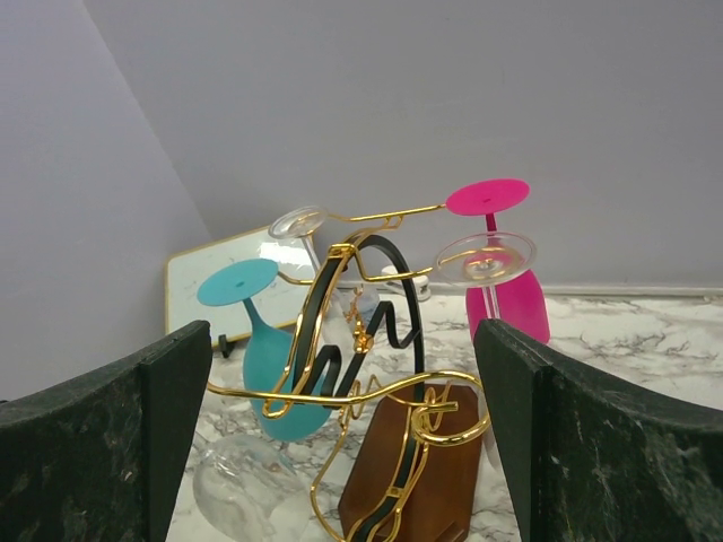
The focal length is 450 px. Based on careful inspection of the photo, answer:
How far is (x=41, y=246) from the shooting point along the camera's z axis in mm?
682

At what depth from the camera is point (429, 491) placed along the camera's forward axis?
0.454 meters

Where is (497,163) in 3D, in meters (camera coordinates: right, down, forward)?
(0.192, -0.157, 0.634)

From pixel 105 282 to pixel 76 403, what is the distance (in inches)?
31.30

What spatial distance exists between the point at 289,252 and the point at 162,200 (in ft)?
0.934

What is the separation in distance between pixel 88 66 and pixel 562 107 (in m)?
0.758

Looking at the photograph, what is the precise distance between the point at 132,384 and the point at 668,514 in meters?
0.100

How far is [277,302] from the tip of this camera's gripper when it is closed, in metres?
0.654

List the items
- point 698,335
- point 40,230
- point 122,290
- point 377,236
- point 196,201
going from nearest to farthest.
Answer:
1. point 377,236
2. point 698,335
3. point 40,230
4. point 122,290
5. point 196,201

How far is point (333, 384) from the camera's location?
31.0cm

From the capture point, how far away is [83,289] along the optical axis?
737 millimetres

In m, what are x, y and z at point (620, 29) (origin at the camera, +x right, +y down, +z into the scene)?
(0.286, -0.270, 0.488)

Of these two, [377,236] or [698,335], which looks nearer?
[377,236]

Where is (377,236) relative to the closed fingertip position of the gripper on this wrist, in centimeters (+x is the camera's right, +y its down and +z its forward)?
(1.9, -5.0, 24.5)

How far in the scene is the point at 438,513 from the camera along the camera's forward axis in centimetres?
43.1

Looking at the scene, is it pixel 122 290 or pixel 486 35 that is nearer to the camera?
pixel 486 35

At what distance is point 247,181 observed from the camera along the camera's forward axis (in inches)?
33.38

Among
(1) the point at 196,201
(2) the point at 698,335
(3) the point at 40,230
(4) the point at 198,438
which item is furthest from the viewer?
(1) the point at 196,201

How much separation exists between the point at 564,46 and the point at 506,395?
537 millimetres

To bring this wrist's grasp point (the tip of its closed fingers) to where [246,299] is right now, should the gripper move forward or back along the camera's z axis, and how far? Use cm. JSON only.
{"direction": "forward", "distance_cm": 24.6}

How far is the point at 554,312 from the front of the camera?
25.43 inches

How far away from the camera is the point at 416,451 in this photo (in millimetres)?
480

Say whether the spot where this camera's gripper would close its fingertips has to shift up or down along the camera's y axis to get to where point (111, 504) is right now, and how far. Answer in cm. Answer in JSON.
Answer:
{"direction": "down", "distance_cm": 2.8}

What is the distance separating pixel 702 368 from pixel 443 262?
387 mm

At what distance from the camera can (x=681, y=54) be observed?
1.571 ft

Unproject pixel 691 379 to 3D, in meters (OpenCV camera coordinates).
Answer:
(0.366, 0.119, 0.489)

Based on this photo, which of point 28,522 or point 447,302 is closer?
point 28,522
